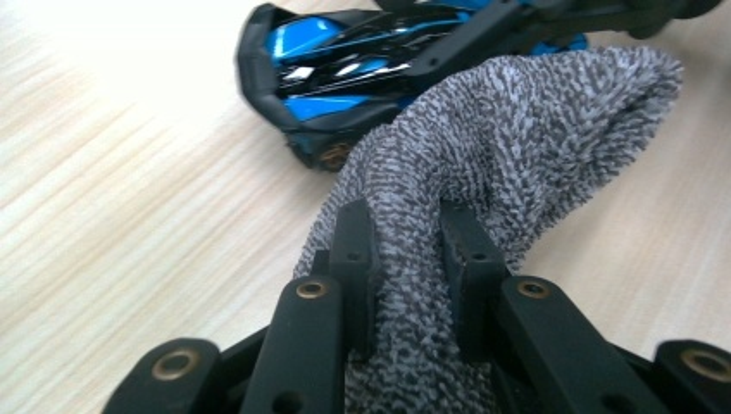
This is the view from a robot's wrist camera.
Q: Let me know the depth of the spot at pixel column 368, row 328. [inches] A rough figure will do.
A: 3
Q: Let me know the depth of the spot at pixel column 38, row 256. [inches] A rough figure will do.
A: 6
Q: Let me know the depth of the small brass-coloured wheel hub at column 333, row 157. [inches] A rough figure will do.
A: 6
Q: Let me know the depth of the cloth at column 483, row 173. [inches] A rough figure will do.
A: 3
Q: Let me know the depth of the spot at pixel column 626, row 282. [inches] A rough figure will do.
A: 5
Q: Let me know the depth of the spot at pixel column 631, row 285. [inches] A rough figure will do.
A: 5
